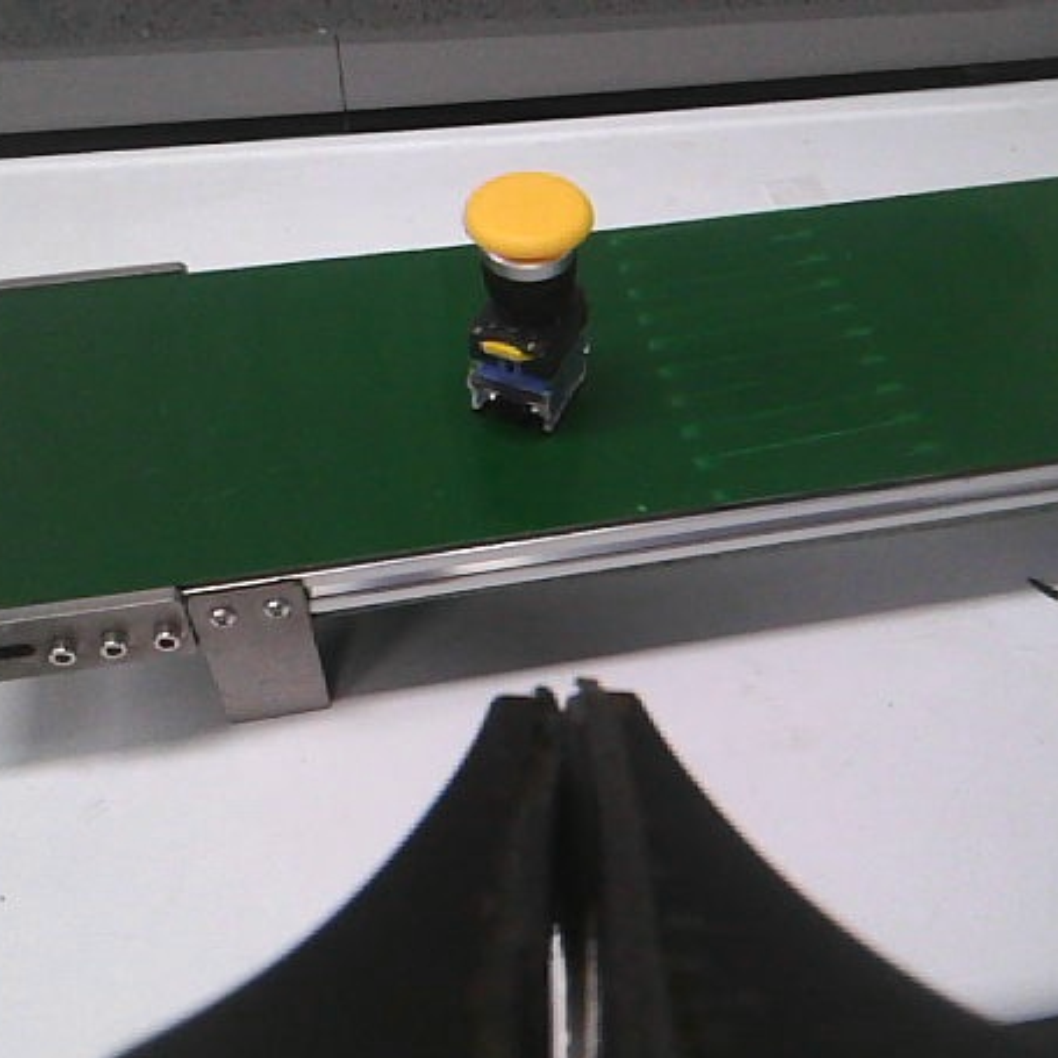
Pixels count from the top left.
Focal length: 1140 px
(1) Between the yellow button at (x=531, y=215) and the green conveyor belt at (x=154, y=431), which would max() with key set to pixel x return, the green conveyor belt at (x=154, y=431) or the yellow button at (x=531, y=215)?
Solution: The yellow button.
(2) Suppose the yellow button at (x=531, y=215) gets carried past the green conveyor belt at (x=154, y=431) to its far side. Would it go left or right across the image?
Solution: Left.
